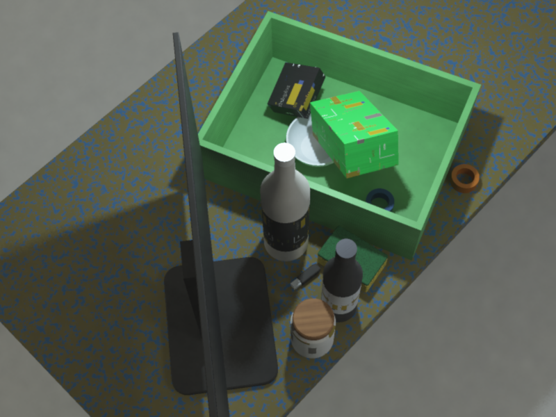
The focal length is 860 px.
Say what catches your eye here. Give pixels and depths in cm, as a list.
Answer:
- box (354, 134): 137.4 cm
- bottle (342, 281): 126.7 cm
- jar (313, 328): 129.7 cm

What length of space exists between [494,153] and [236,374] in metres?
0.61

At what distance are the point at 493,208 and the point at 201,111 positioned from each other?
3.118 ft

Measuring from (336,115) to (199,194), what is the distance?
365 millimetres

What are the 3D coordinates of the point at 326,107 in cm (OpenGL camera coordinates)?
(8.2, 17.2, -146.0)

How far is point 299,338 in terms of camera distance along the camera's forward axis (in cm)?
131.1

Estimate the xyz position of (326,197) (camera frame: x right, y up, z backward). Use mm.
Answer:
(79, 19, -1387)

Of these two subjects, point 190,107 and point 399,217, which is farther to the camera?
point 399,217

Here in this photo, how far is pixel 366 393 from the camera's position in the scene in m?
2.01

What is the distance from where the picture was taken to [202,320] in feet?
3.17

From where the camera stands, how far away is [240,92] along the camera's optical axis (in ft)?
5.02

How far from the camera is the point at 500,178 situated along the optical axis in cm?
152.1

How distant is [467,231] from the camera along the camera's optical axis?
2.19 meters

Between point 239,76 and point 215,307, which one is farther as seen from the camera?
point 239,76

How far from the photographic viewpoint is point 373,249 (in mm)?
1425

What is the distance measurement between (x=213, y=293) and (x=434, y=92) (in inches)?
22.89

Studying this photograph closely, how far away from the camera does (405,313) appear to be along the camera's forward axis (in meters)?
2.09

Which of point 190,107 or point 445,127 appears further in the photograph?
point 445,127
